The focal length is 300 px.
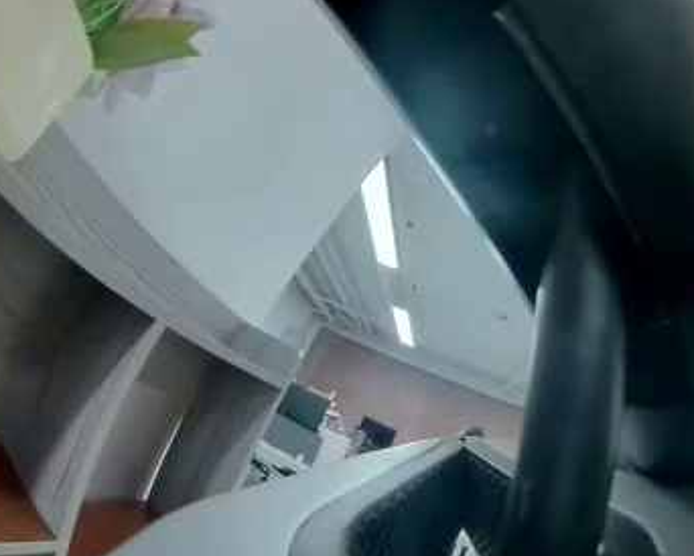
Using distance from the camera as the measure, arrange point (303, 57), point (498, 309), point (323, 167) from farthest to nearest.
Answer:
1. point (498, 309)
2. point (323, 167)
3. point (303, 57)

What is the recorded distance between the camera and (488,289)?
108.21 inches

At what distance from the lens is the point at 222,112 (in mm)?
364

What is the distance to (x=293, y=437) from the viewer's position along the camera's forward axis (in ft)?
7.659

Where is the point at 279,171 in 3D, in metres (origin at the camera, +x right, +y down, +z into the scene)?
(-0.114, -0.169, 0.504)

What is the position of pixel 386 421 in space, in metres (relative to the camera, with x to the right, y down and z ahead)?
(0.495, 2.115, 4.315)

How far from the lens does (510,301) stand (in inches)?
106.36

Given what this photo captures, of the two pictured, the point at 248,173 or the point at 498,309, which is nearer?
the point at 248,173

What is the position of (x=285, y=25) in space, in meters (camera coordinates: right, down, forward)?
(-0.105, -0.332, 0.364)

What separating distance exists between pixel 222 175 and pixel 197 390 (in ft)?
1.053

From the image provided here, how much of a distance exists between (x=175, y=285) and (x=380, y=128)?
58.5 centimetres

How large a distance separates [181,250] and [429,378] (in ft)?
15.203

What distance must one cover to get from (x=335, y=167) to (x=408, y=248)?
2.347 meters

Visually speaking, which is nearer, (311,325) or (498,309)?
(498,309)

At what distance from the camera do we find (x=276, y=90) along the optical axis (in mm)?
418

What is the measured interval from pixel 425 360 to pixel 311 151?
179.06 inches

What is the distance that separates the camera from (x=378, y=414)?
4.383m

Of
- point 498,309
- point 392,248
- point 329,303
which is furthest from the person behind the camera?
point 329,303

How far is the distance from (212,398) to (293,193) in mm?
360

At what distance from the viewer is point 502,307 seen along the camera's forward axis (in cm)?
285.3

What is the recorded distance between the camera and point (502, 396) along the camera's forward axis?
401.6 centimetres

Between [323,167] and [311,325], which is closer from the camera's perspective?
[323,167]

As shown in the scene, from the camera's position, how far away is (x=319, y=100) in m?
0.503
